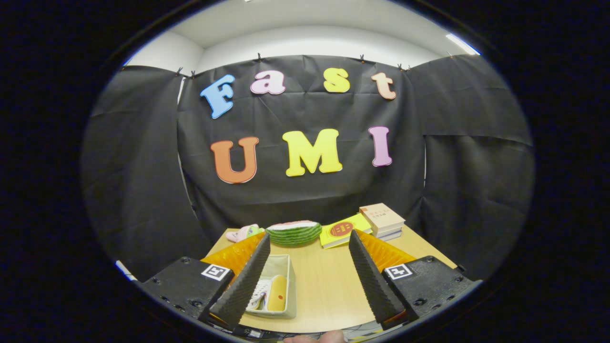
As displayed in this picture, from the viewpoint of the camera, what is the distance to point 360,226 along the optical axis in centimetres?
71.2

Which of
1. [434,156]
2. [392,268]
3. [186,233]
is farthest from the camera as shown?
[434,156]

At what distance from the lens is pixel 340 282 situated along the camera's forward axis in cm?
45.3

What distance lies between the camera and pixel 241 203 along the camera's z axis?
3.058ft

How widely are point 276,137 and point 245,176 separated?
333 millimetres

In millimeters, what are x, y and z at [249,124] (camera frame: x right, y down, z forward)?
(-368, -378, 861)

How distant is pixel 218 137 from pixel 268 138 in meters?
0.340

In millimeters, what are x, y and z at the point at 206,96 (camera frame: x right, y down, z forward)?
(-725, -654, 777)

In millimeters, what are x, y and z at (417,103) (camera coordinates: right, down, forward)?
(911, -714, 930)

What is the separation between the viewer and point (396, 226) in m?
0.657

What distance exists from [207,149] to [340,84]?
1025 mm

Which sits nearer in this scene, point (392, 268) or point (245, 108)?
point (392, 268)

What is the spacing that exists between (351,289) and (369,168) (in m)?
0.824

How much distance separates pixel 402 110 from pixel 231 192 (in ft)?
4.596

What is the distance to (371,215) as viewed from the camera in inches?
30.79

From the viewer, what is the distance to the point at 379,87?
0.897 m

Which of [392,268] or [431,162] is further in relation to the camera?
[431,162]

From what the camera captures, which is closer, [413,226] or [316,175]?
[316,175]

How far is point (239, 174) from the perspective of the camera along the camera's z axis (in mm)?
909

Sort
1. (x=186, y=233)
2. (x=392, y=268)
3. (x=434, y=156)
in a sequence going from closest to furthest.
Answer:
(x=392, y=268)
(x=186, y=233)
(x=434, y=156)

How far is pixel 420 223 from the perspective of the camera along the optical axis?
107.4 cm

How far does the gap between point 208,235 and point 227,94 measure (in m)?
1.183

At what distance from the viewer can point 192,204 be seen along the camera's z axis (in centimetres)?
90.0
